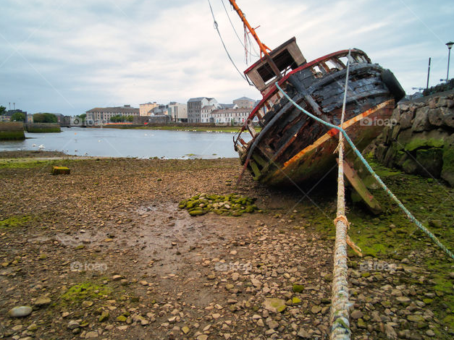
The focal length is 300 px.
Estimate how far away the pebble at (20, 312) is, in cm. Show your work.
Opposite edges: (8, 313), (32, 310)
Real size ≈ 37.4 cm
Size in the image = √((32 − 8)² + (313 − 310)²) = 24 px
Depth = focal length × real size ÷ size in the image = 300 × 37.4 ÷ 24 = 467.5 cm
